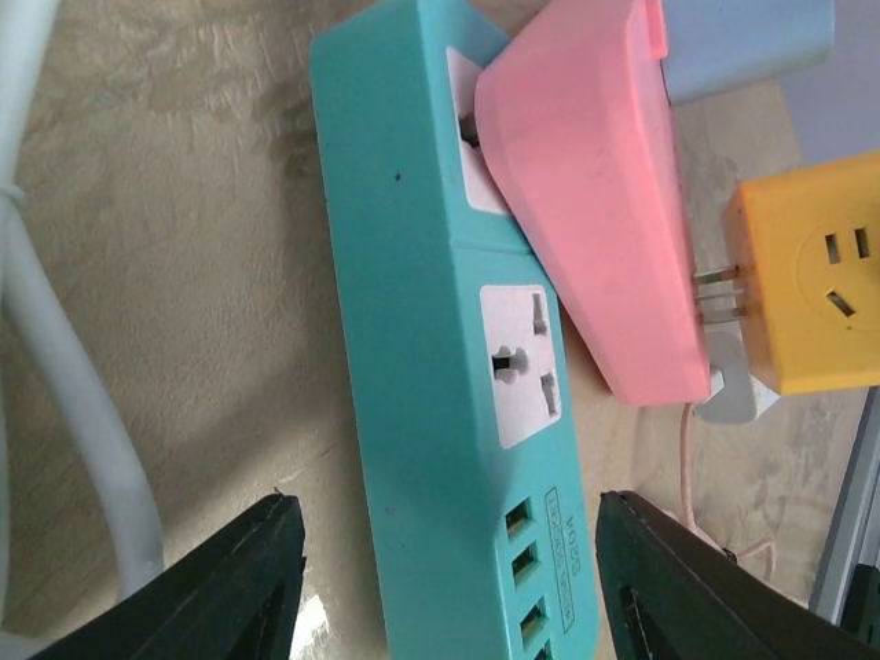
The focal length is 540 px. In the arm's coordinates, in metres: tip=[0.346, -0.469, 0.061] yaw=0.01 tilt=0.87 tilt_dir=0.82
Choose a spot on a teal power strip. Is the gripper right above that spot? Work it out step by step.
Teal power strip: pixel (413, 315)
Where the gripper would land: (383, 505)
Offset right in the picture: about -0.001 m
Offset up in the picture: about 0.039 m
Picture right, in the arm's axes = (cos(yaw), sin(yaw)) = (cos(0.01), sin(0.01)) = (1.000, 0.010)
Picture up, in the arm's axes = (-sin(yaw), cos(yaw)) = (-0.010, 1.000)
Move = offset right * picture right + offset up * picture up = -0.001 * (1.000, 0.010) + 0.039 * (-0.010, 1.000) = (-0.001, 0.039) m
Target = tip + move = (0.346, -0.469) + (-0.001, 0.039) = (0.345, -0.430) m
Distance to move = sqrt((-0.001)^2 + 0.039^2) = 0.039 m
Lined up (within 0.02 m)? 0.039 >= 0.02, so no
